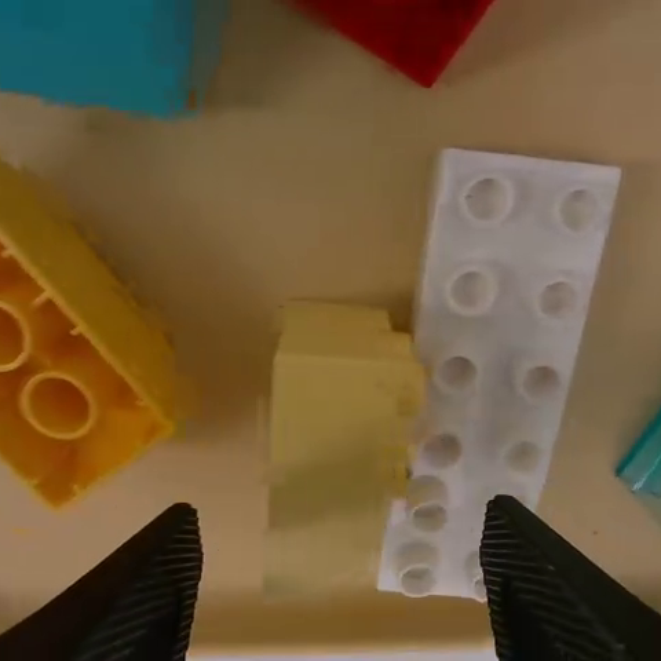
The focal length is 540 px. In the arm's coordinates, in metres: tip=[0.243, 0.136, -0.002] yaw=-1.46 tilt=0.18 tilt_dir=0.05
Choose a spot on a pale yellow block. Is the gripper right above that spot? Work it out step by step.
Pale yellow block: pixel (336, 441)
Going straight down, the gripper lands at: (343, 530)
Gap right in the picture ≈ -0.001 m
Gap up in the picture ≈ 0.018 m
Picture right, in the arm's axes = (cos(yaw), sin(yaw)) = (cos(-1.46), sin(-1.46)) = (0.111, -0.994)
Picture up, in the arm's axes = (-sin(yaw), cos(yaw)) = (0.994, 0.111)
Move = gap right × picture right + gap up × picture up = -0.001 × (0.111, -0.994) + 0.018 × (0.994, 0.111) = (0.018, 0.003) m
Goal = tip + move = (0.243, 0.136) + (0.018, 0.003) = (0.261, 0.139) m
Length of the move = √(0.018² + 0.003²) = 0.018 m
Lined up (within 0.02 m)? 0.018 < 0.02, so yes
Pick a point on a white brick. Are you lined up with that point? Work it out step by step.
White brick: pixel (510, 303)
Going straight down, the gripper lands at: (343, 530)
Gap right in the picture ≈ 0.033 m
Gap up in the picture ≈ 0.037 m
Picture right, in the arm's axes = (cos(yaw), sin(yaw)) = (cos(-1.46), sin(-1.46)) = (0.111, -0.994)
Picture up, in the arm's axes = (-sin(yaw), cos(yaw)) = (0.994, 0.111)
Move = gap right × picture right + gap up × picture up = 0.033 × (0.111, -0.994) + 0.037 × (0.994, 0.111) = (0.040, -0.029) m
Goal = tip + move = (0.243, 0.136) + (0.040, -0.029) = (0.283, 0.107) m
Length of the move = √(0.040² + (-0.029)²) = 0.049 m
Lined up (within 0.02 m)? 0.049 ≥ 0.02, so no
